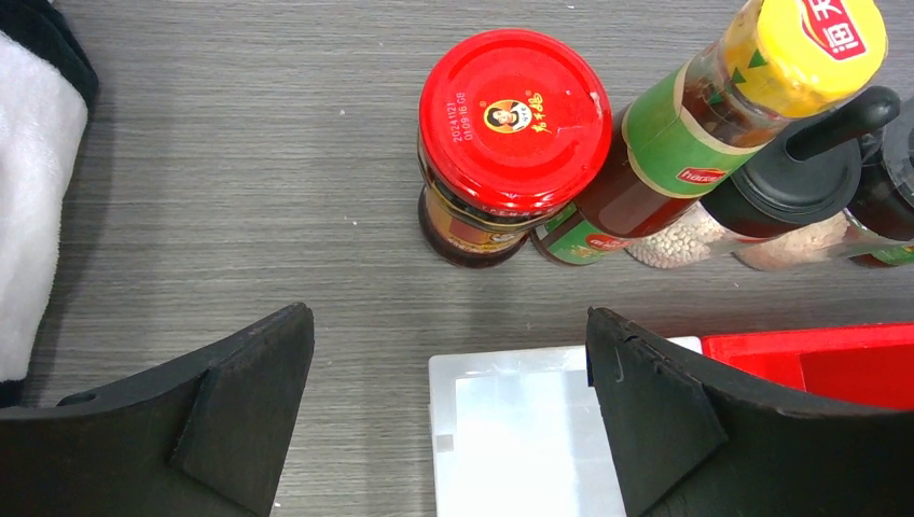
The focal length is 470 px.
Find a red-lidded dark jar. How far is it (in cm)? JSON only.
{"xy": [515, 113], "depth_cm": 15.3}
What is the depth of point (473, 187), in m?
0.15
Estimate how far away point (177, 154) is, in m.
0.28
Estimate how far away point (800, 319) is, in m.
0.29
